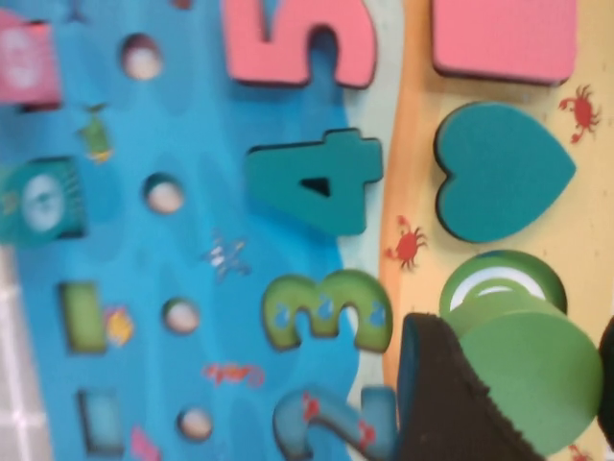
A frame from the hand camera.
Image-space vertical direction of the teal heart at pixel [508, 168] relative to the small round green disc at pixel [538, 362]: up or down?
=> up
For the small round green disc at pixel [538, 362] to end up horizontally centred in the image, which way sideways does it need to move?
=> left
The teal heart at pixel [508, 168] narrower than 9 centimeters? Write 1 for yes and 0 for no.
=> 1
